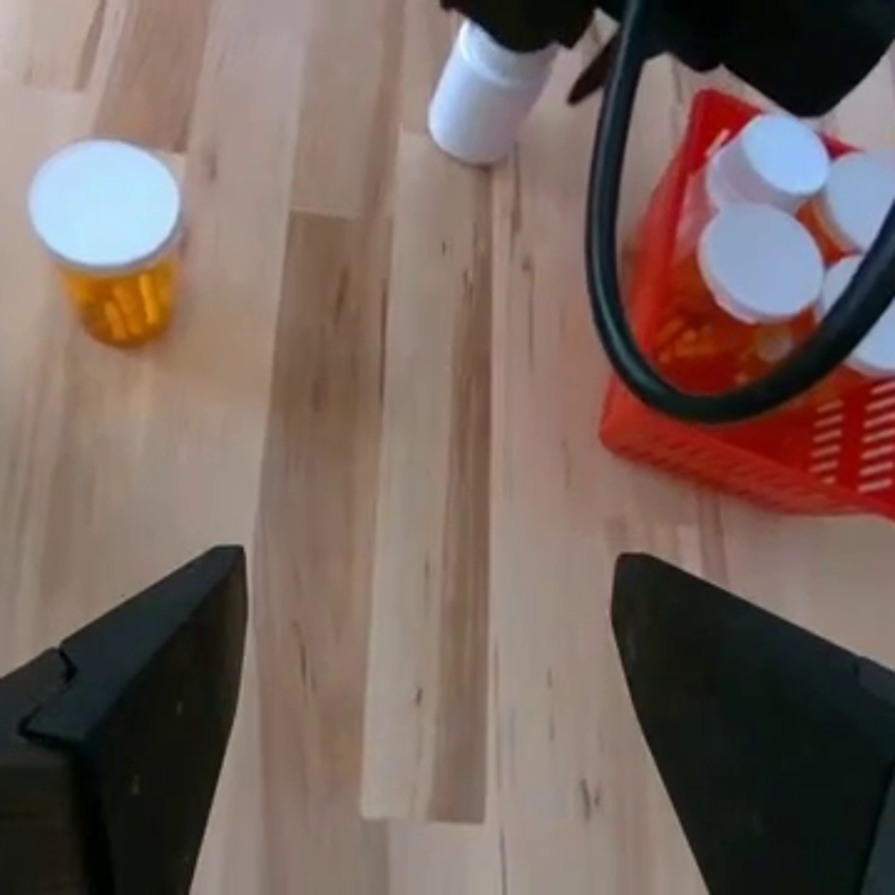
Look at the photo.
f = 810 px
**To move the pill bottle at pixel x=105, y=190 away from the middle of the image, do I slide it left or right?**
left

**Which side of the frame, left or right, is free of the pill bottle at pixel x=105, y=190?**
right

